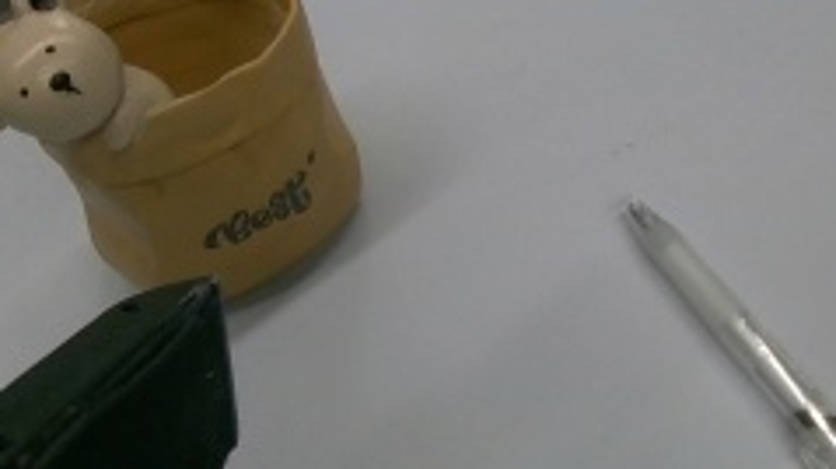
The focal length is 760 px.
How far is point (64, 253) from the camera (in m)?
0.256
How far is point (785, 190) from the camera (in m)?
0.251
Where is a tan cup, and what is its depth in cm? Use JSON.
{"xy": [229, 190], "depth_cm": 20.3}
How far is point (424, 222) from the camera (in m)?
0.253
